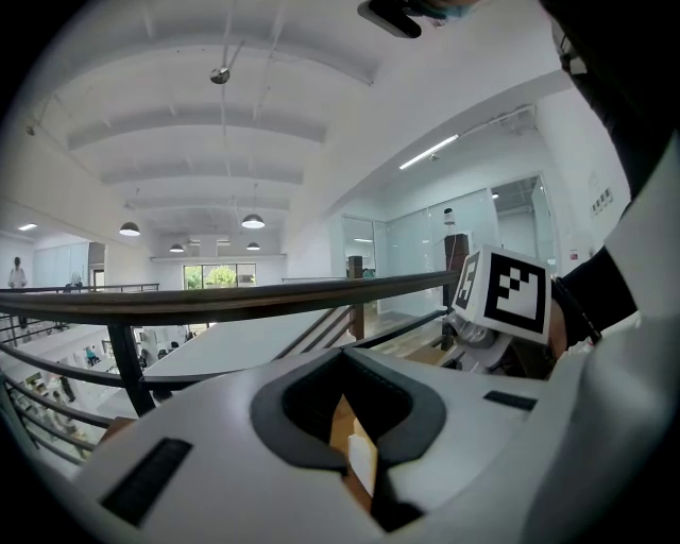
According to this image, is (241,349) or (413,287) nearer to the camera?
(413,287)

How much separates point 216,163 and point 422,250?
490.7cm

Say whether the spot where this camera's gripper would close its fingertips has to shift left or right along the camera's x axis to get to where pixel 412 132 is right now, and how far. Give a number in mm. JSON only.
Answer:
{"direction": "right", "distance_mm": 627}

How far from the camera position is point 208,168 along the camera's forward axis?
8.645 feet

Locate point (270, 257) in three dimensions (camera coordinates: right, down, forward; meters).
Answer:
(-2.736, -0.543, 5.930)

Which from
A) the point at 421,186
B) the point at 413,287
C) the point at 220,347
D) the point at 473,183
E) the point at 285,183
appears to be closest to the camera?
the point at 413,287

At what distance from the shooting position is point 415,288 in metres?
0.664

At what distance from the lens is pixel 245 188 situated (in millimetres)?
3603

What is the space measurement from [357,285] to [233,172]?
4.189 m

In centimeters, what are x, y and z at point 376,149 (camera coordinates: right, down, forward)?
(39.0, -134.5, 149.5)

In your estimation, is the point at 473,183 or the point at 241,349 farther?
the point at 473,183

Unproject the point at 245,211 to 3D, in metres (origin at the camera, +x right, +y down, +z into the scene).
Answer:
(-3.029, -1.907, 4.530)

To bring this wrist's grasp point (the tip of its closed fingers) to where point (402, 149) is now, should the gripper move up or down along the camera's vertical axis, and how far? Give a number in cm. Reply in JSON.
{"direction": "up", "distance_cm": 118.4}

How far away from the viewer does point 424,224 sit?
3069 millimetres

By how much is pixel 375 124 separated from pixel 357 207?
2.129 m

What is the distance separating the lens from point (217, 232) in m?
4.682

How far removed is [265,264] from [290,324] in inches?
187.17

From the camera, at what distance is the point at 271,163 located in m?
3.061

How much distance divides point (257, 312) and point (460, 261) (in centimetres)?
122.1

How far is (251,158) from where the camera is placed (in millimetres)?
2755

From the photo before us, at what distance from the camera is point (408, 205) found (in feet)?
10.880

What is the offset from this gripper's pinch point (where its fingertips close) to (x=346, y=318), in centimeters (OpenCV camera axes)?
(7.4, 59.8, 208.1)

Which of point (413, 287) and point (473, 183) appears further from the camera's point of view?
point (473, 183)

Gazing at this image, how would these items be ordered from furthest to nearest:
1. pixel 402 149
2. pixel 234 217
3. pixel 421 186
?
pixel 234 217
pixel 421 186
pixel 402 149

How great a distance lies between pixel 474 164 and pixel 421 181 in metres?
1.133

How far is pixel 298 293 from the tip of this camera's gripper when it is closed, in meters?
0.320

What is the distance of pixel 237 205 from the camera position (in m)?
4.165
